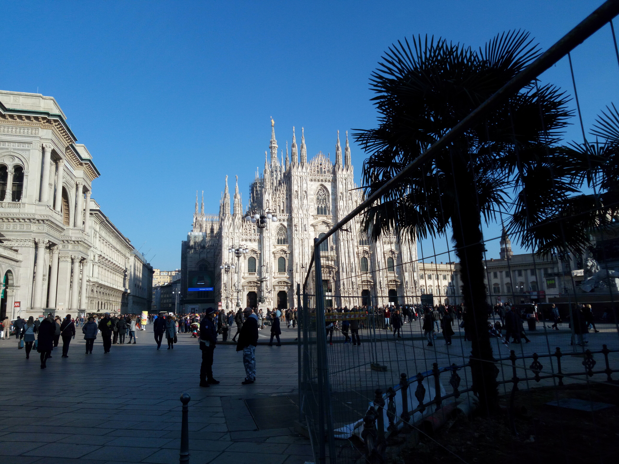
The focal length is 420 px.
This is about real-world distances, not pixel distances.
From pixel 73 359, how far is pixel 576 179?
45.7 ft

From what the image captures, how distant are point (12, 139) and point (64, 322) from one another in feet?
63.9

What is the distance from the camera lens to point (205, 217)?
6906 centimetres

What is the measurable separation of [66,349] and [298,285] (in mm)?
10643

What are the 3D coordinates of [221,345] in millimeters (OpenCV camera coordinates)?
(-3566, 4613, 17000)

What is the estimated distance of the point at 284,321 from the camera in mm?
41719

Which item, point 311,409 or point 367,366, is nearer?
point 367,366

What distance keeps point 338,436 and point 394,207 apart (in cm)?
178

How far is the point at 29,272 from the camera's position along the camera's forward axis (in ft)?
81.4

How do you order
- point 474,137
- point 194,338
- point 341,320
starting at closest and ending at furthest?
point 474,137, point 341,320, point 194,338

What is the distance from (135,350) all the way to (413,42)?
46.7ft

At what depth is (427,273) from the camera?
1911 millimetres

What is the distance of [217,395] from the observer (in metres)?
6.74

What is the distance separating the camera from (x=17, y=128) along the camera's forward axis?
26562 millimetres

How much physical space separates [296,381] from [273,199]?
4021cm

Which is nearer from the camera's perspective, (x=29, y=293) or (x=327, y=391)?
(x=327, y=391)

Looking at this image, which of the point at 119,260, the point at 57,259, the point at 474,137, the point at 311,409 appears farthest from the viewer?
the point at 119,260

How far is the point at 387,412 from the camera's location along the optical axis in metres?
2.23

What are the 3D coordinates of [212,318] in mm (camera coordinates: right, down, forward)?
(-1969, 1756, 8500)

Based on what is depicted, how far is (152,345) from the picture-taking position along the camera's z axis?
17.8 m

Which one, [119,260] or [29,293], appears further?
[119,260]

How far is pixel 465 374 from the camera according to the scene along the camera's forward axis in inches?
64.9

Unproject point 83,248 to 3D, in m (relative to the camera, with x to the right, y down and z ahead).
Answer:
(-18.09, 1.32, 33.62)
